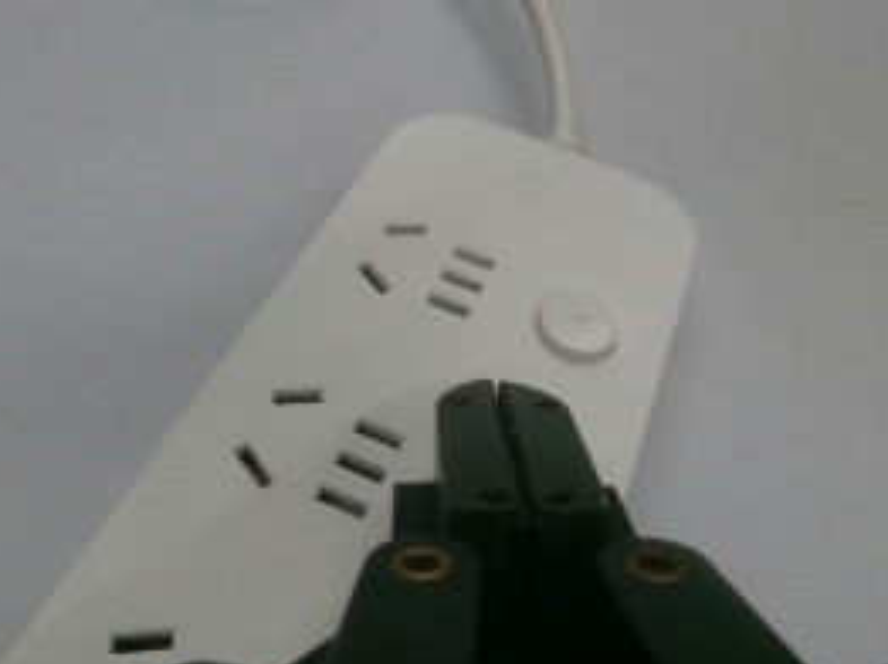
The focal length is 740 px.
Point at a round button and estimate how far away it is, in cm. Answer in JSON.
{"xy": [577, 323], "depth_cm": 12.7}
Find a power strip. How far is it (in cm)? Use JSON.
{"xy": [381, 442], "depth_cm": 11.4}
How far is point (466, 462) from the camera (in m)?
0.084
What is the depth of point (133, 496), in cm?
10.4
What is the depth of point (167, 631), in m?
0.095
